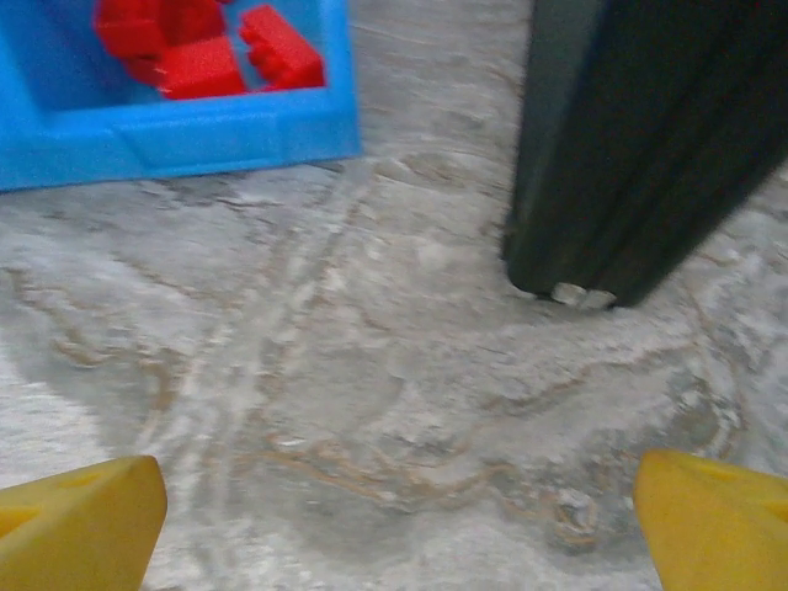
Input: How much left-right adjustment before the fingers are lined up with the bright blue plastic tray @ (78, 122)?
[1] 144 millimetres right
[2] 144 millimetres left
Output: [2] 144 millimetres left
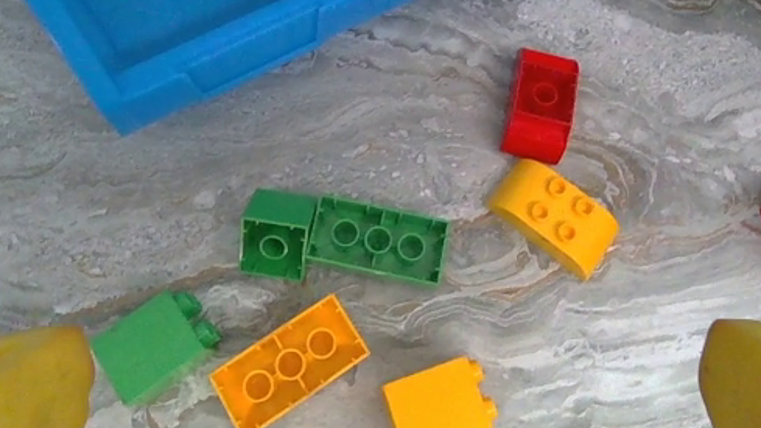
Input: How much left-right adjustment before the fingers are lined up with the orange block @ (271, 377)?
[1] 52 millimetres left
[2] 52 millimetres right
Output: [1] 52 millimetres left
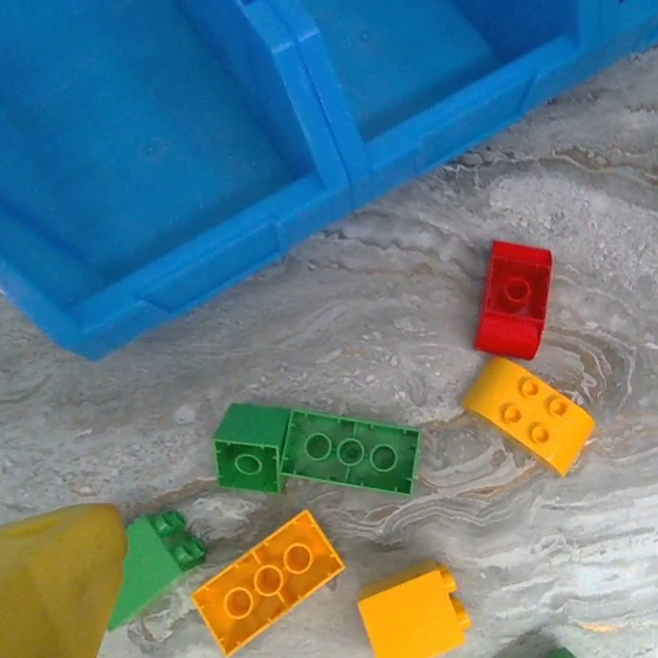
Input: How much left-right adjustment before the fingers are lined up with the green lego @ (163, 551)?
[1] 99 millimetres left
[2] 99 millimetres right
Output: [1] 99 millimetres left
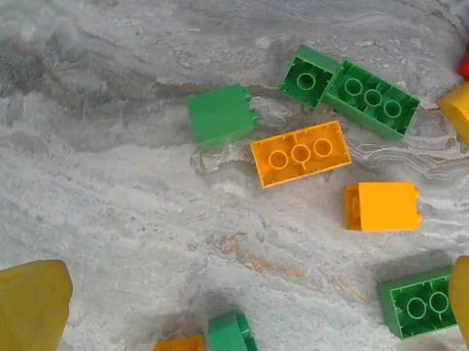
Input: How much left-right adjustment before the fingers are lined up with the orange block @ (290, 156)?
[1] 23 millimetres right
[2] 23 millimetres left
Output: [1] 23 millimetres right
